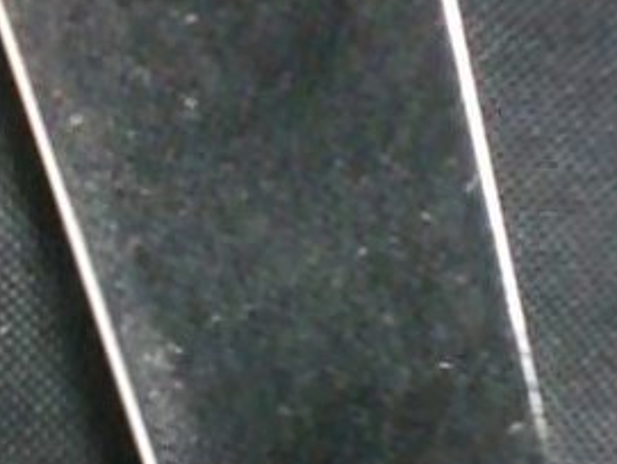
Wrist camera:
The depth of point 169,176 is 0.174 metres.
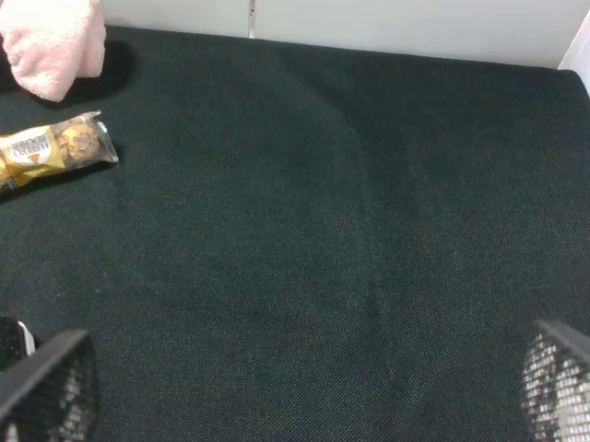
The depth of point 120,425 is 0.360 metres.
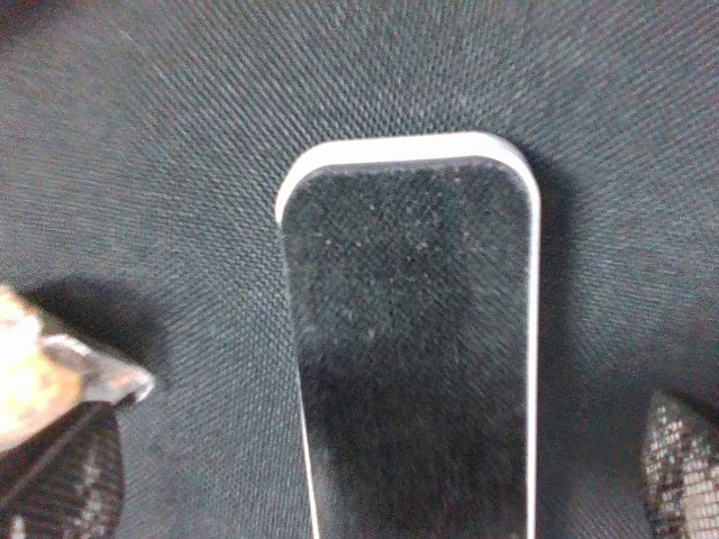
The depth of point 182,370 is 0.196 metres.
